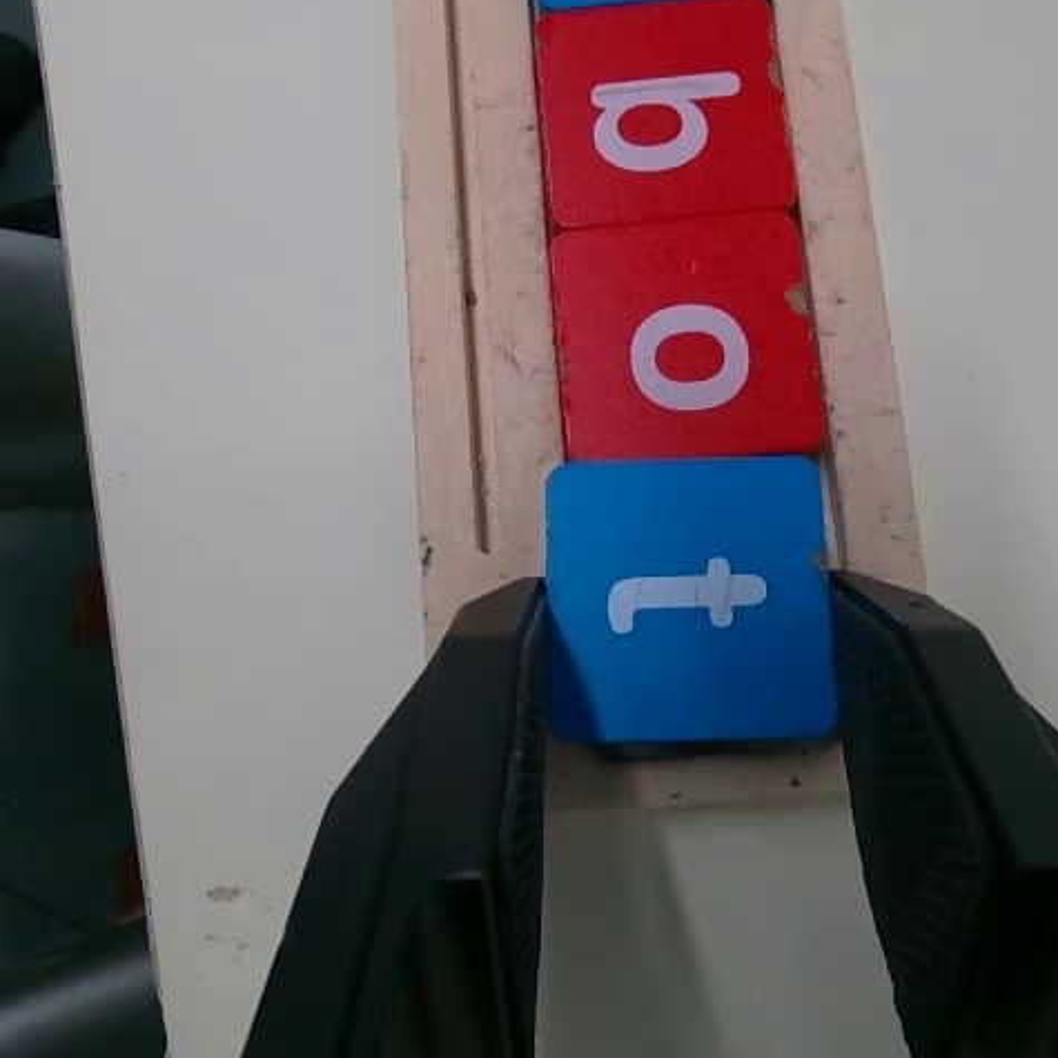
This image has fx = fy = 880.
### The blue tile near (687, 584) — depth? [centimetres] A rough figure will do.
9 centimetres

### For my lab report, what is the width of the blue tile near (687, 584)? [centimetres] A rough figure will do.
3 centimetres

